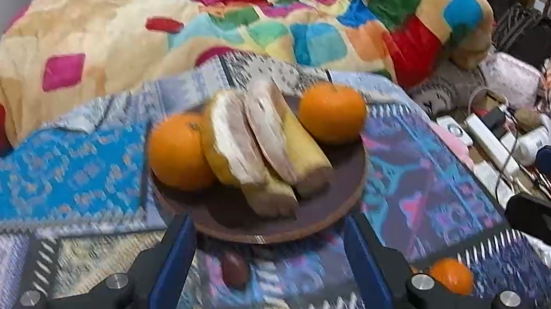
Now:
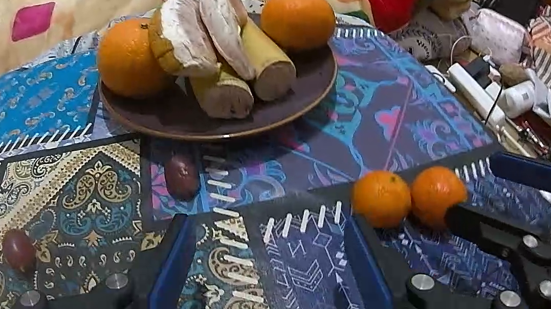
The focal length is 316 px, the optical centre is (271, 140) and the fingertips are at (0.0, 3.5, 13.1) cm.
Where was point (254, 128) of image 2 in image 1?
[297, 229]
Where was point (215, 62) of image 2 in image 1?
[263, 169]
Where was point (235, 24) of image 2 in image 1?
[280, 131]
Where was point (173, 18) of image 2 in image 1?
[225, 128]
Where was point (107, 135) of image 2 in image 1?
[162, 225]
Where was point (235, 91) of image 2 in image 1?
[282, 198]
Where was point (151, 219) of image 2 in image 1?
[210, 306]
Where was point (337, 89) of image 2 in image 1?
[367, 177]
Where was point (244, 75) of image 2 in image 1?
[288, 180]
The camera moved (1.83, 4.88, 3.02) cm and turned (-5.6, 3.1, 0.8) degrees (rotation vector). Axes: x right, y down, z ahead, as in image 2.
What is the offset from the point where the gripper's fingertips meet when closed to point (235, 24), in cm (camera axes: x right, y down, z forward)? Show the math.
Match in image 1: (280, 131)
Lens distortion: too large to triangulate
Depth ≈ 19.4 cm
Right of the camera ≈ -2.3 cm
Down from the camera ≈ -7.6 cm
From the fingertips = (right, down, depth) − fingertips = (-2.3, -7.6, 19.4) − (0.0, 3.5, 13.1) = (-2.3, -11.1, 6.3) cm
Is that point where the fingertips would close? no
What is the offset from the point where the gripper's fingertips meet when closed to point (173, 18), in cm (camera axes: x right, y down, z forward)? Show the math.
Match in image 1: (225, 128)
Lens distortion: too large to triangulate
Depth ≈ 18.3 cm
Right of the camera ≈ -6.2 cm
Down from the camera ≈ -7.8 cm
From the fingertips = (right, down, depth) − fingertips = (-6.2, -7.8, 18.3) − (0.0, 3.5, 13.1) = (-6.2, -11.3, 5.2) cm
Is that point where the fingertips would close? no
